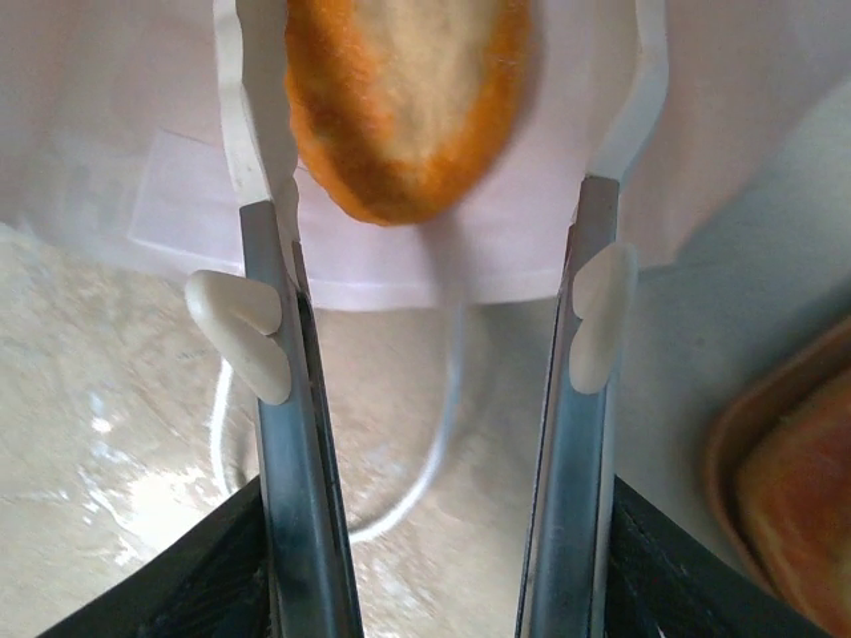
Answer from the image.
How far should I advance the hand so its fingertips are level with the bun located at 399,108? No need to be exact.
10 centimetres

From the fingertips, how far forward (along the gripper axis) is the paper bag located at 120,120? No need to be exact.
15 centimetres

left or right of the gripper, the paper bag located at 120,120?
left

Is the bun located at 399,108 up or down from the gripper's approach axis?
up

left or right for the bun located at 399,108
left

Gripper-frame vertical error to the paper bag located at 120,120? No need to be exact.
up: 5 centimetres

